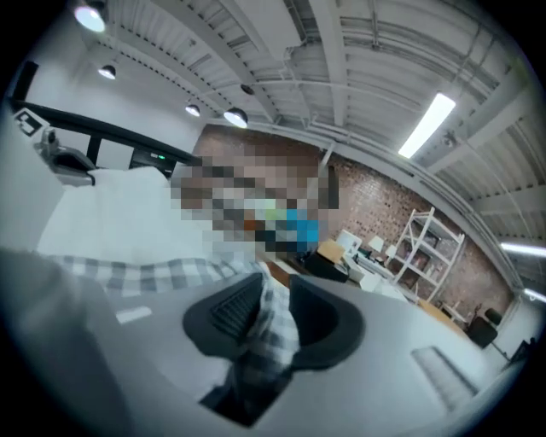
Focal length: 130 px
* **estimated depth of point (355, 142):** 2092 mm
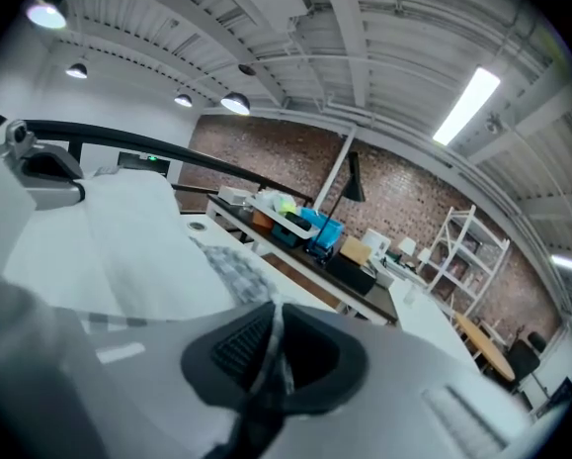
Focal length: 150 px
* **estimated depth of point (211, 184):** 4310 mm
